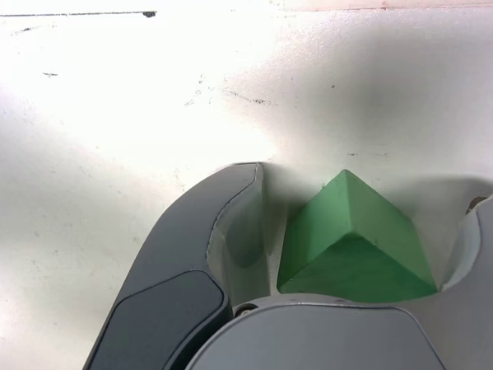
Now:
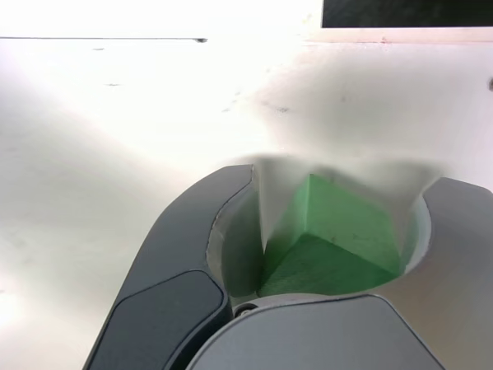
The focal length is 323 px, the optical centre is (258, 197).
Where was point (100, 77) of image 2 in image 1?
[35, 65]
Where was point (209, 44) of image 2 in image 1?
[160, 19]
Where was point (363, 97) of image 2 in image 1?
[358, 83]
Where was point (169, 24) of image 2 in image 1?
out of view
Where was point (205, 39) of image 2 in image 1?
[153, 13]
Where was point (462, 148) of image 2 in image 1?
[488, 146]
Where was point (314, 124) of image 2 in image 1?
[298, 119]
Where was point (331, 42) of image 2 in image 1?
[315, 10]
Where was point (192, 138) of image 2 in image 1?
[151, 137]
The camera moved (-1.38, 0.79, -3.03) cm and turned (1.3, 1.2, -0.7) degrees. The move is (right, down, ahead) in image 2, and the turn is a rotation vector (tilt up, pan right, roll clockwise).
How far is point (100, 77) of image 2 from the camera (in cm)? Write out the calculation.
Match in image 1: (35, 65)
Lens distortion: small
Without the rotation = (35, 65) rotated by (-1.3, -1.2, 0.7) degrees = (29, 69)
Parallax in x = 29 - 100 = -71 px
Pixels from centre = 29 - 258 = -229 px
Depth = (focal length · move right - pixels from centre · move ahead) / parallax = (323 · (-1.38) - (-229) · (-3.03)) / (-71) = (-445.74 - 693.87) / (-71) = -1139.61 / (-71) = 16.1 cm
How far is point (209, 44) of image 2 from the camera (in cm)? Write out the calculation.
Match in image 1: (160, 19)
Lens distortion: small
Without the rotation = (160, 19) rotated by (-1.3, -1.2, 0.7) degrees = (156, 26)
Parallax in x = 156 - 209 = -53 px
Pixels from centre = 156 - 258 = -102 px
Depth = (focal length · move right - pixels from centre · move ahead) / parallax = (323 · (-1.38) - (-102) · (-3.03)) / (-53) = (-445.74 - 309.06) / (-53) = -754.8 / (-53) = 14.2 cm
